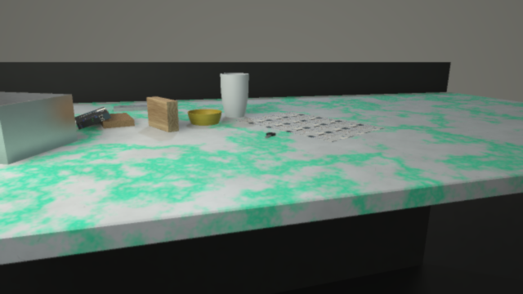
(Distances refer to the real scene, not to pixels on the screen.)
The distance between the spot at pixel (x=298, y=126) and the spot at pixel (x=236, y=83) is 8 in.
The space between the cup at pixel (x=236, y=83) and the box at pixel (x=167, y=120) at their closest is 7 in.
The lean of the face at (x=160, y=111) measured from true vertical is 0°.
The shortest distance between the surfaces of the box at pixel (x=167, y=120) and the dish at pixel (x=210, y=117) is 2 in.
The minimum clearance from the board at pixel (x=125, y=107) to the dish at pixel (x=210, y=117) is 9 in.
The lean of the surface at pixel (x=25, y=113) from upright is 0°.
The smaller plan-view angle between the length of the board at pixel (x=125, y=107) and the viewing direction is 70°.
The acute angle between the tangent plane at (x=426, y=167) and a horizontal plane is 0°.
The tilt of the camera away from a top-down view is 75°.
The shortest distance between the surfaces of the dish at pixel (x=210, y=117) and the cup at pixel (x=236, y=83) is 2 in.
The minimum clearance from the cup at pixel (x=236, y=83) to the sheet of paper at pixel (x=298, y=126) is 1 in.
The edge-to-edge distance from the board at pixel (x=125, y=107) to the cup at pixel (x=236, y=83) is 10 in.
